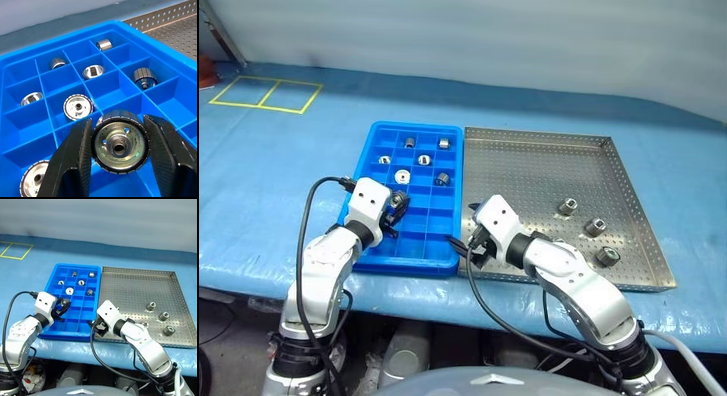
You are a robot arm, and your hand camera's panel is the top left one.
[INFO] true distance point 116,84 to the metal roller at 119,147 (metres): 0.140
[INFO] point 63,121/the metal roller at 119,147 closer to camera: metal roller at 119,147
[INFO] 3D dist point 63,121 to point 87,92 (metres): 0.048
